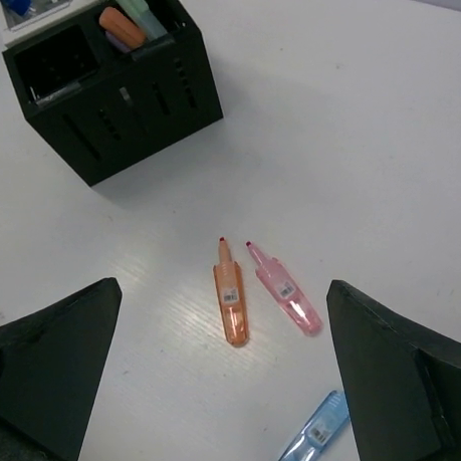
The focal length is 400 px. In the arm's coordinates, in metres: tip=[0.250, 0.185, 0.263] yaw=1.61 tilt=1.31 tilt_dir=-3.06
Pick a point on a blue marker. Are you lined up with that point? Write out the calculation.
Blue marker: pixel (313, 440)
Spot straight below the gripper: (275, 367)
Error right in the image ~ 0.031 m
Error up in the image ~ -0.061 m
Image right, in the arm's axes = (cos(yaw), sin(yaw)) = (cos(1.61), sin(1.61)) = (-0.039, 0.999)
Image up, in the arm's axes = (-sin(yaw), cos(yaw)) = (-0.999, -0.039)
Move = error right * image right + error up * image up = 0.031 * (-0.039, 0.999) + (-0.061) * (-0.999, -0.039) = (0.060, 0.033) m
Goal = tip + move = (0.250, 0.185) + (0.060, 0.033) = (0.310, 0.218) m
Distance to move = sqrt(0.060**2 + 0.033**2) = 0.068 m
Lined up (within 0.02 m)? 0.068 >= 0.02, so no
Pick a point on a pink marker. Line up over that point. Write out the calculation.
Pink marker: pixel (286, 291)
Spot straight below the gripper: (275, 367)
Error right in the image ~ 0.015 m
Error up in the image ~ 0.068 m
Image right, in the arm's axes = (cos(yaw), sin(yaw)) = (cos(1.61), sin(1.61)) = (-0.039, 0.999)
Image up, in the arm's axes = (-sin(yaw), cos(yaw)) = (-0.999, -0.039)
Move = error right * image right + error up * image up = 0.015 * (-0.039, 0.999) + 0.068 * (-0.999, -0.039) = (-0.069, 0.012) m
Goal = tip + move = (0.250, 0.185) + (-0.069, 0.012) = (0.181, 0.197) m
Distance to move = sqrt((-0.069)**2 + 0.012**2) = 0.070 m
Already lined up (within 0.02 m)? 0.070 >= 0.02, so no
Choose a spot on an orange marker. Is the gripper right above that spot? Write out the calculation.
Orange marker: pixel (230, 296)
Spot straight below the gripper: (275, 367)
Error right in the image ~ -0.040 m
Error up in the image ~ 0.067 m
Image right, in the arm's axes = (cos(yaw), sin(yaw)) = (cos(1.61), sin(1.61)) = (-0.039, 0.999)
Image up, in the arm's axes = (-sin(yaw), cos(yaw)) = (-0.999, -0.039)
Move = error right * image right + error up * image up = -0.040 * (-0.039, 0.999) + 0.067 * (-0.999, -0.039) = (-0.065, -0.043) m
Goal = tip + move = (0.250, 0.185) + (-0.065, -0.043) = (0.185, 0.142) m
Distance to move = sqrt((-0.065)**2 + (-0.043)**2) = 0.078 m
Lined up (within 0.02 m)? 0.078 >= 0.02, so no
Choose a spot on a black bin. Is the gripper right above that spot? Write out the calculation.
Black bin: pixel (164, 94)
Spot straight below the gripper: (275, 367)
Error right in the image ~ -0.101 m
Error up in the image ~ 0.268 m
Image right, in the arm's axes = (cos(yaw), sin(yaw)) = (cos(1.61), sin(1.61)) = (-0.039, 0.999)
Image up, in the arm's axes = (-sin(yaw), cos(yaw)) = (-0.999, -0.039)
Move = error right * image right + error up * image up = -0.101 * (-0.039, 0.999) + 0.268 * (-0.999, -0.039) = (-0.264, -0.111) m
Goal = tip + move = (0.250, 0.185) + (-0.264, -0.111) = (-0.014, 0.074) m
Distance to move = sqrt((-0.264)**2 + (-0.111)**2) = 0.286 m
Lined up (within 0.02 m)? 0.286 >= 0.02, so no
